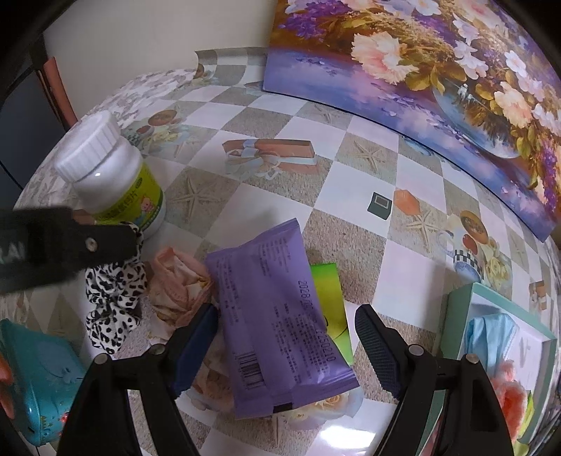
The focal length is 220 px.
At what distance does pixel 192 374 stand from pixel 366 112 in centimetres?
31.5

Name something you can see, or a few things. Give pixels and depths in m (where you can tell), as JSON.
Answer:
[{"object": "pink cloth", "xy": [179, 284], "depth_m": 0.111}, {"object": "teal case", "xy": [35, 379]}, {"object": "blue cloth", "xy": [491, 333]}, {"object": "purple soft packet", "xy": [277, 323], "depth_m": 0.100}, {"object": "teal-rimmed box", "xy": [456, 316], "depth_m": 0.117}, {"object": "green packet", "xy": [330, 305], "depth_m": 0.117}]

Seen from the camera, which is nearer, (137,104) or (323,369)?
(323,369)

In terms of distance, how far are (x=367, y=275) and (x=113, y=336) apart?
18.3 cm

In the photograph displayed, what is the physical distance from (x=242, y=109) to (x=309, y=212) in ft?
0.58

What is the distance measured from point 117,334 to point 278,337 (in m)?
0.10

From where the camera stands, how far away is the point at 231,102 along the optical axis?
0.24 meters

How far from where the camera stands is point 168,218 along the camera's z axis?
164 millimetres

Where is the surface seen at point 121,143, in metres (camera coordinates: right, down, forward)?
(-0.100, -0.063, 0.092)

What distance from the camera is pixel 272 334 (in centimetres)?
9.7

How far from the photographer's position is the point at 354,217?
169 millimetres

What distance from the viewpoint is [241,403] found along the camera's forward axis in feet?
0.27

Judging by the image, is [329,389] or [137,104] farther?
[137,104]

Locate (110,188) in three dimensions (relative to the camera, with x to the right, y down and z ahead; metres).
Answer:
(-0.106, -0.035, 0.096)

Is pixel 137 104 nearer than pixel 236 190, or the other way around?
pixel 236 190

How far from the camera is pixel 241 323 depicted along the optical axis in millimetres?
99

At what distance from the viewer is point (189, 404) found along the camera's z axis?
4.16 inches

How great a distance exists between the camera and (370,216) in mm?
170
